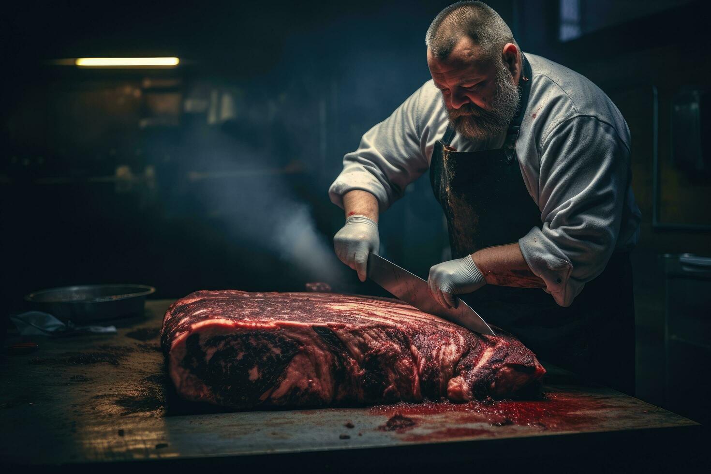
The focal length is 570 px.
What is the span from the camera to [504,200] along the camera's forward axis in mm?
2480

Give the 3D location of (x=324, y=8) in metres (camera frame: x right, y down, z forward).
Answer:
(-0.26, -1.91, 4.73)

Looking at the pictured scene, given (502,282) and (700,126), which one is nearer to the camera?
(502,282)

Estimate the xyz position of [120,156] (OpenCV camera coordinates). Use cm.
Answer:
(-206, -71, 496)

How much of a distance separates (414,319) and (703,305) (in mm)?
2339

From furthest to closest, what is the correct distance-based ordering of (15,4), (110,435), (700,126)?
(15,4) → (700,126) → (110,435)

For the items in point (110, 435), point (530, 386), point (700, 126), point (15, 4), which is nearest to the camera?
point (110, 435)

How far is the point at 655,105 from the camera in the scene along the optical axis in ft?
12.7

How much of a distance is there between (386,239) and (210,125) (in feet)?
6.14

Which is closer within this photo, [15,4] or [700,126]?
[700,126]

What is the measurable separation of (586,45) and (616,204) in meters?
2.74

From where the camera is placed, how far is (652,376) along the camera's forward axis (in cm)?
404

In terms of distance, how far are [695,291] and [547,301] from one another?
1.69 meters

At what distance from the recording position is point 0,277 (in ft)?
14.7

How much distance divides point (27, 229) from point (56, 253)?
0.30 meters

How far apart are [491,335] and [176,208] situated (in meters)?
3.59

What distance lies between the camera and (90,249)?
16.0 ft

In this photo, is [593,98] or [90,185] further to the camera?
[90,185]

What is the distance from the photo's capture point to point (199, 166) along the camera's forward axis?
5078mm

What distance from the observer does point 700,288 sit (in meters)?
3.53

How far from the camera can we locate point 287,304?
7.87ft

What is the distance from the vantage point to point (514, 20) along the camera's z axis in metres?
4.64

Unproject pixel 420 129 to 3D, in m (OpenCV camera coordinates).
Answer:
(0.34, -0.55, 2.92)
